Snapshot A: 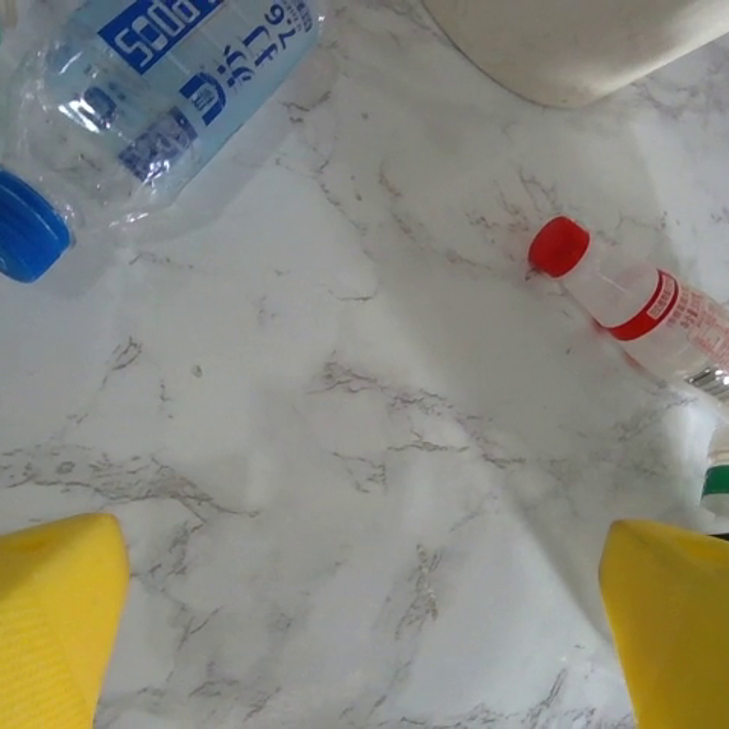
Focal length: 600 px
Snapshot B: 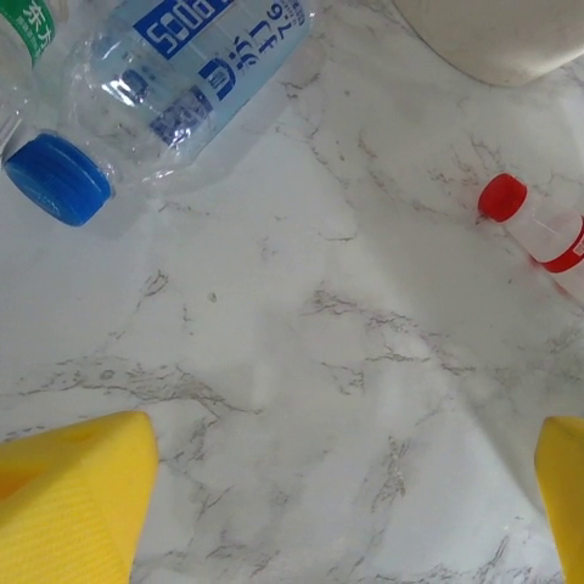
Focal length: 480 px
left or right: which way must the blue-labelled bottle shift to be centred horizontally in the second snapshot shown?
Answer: Right
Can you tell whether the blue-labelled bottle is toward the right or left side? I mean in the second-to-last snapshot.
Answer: Left
